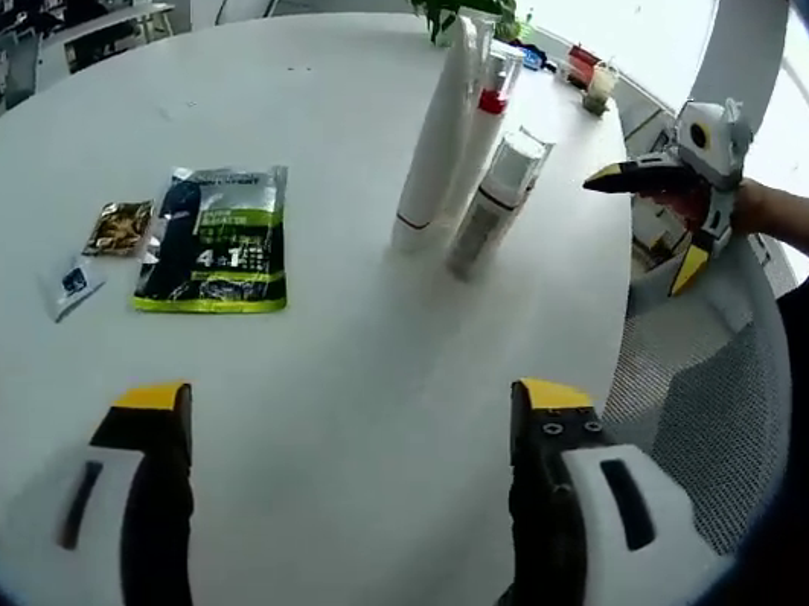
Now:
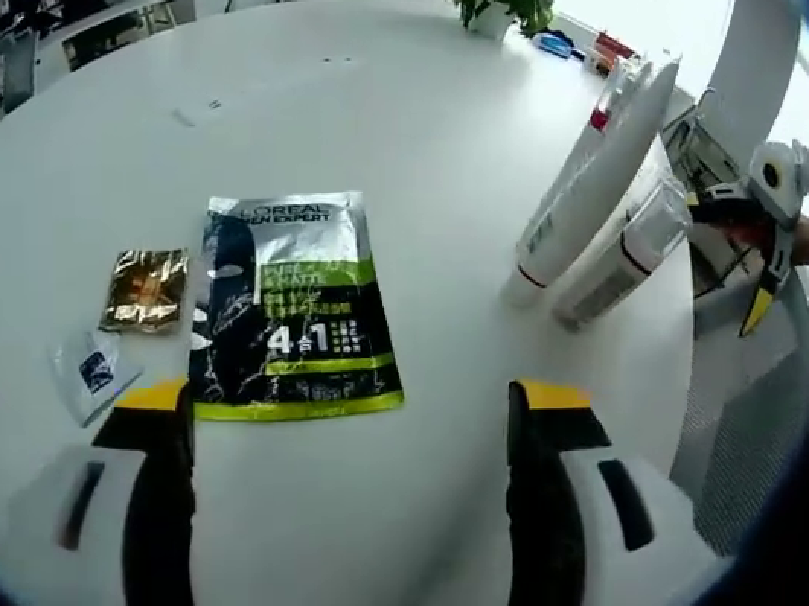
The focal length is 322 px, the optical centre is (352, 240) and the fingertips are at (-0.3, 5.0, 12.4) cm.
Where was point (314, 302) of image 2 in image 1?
[234, 234]
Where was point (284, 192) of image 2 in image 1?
[230, 165]
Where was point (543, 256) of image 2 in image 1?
[411, 200]
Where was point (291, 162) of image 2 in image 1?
[241, 145]
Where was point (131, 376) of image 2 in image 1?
[98, 284]
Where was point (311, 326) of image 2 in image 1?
[228, 249]
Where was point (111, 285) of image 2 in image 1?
[97, 225]
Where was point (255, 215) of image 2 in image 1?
[205, 179]
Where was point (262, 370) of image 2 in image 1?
[189, 277]
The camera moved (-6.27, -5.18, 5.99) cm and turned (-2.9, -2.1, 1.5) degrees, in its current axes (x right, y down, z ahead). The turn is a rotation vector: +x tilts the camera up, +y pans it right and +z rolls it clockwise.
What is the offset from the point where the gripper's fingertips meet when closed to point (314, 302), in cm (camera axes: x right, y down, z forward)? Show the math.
In image 1: (234, 234)
Lens distortion: small
Corrected for the turn = (234, 234) rotated by (2.9, 2.1, -1.5) degrees = (247, 221)
Shift in y = 221 − 302 = -81 px
Pixels from centre = 221 − 240 = -19 px
Depth = (focal length × move down − pixels from centre × move ahead) ÷ shift = (322 × (-5.18) − (-19) × 5.99) ÷ (-81) = (-1667.96 − (-113.81)) ÷ (-81) = -1554.15 ÷ (-81) = 19.2 cm
Right of the camera = (x − centre x) × depth ÷ focal length = (314 − 352) × 19.2 ÷ 322 = -2.3 cm
Down from the camera = (y − centre y) × depth ÷ focal length = (302 − 240) × 19.2 ÷ 322 = 3.7 cm
Offset = (right, down, depth) − fingertips = (-2.3, 3.7, 19.2) − (-0.3, 5.0, 12.4) = (-2.0, -1.3, 6.8) cm
Between the fingers? no
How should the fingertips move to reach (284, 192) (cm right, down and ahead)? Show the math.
In image 1: (230, 165)
Lens distortion: too large to triangulate
Estimated depth ≈ 25.1 cm
Right of the camera = (x − centre x) × depth ÷ focal length = (284 − 352) × 25.1 ÷ 322 = -5.3 cm
Down from the camera = (y − centre y) × depth ÷ focal length = (192 − 240) × 25.1 ÷ 322 = -3.7 cm
Offset = (right, down, depth) − fingertips = (-5.3, -3.7, 25.1) − (-0.3, 5.0, 12.4) = (-5.0, -8.7, 12.7) cm
Between the fingers? no
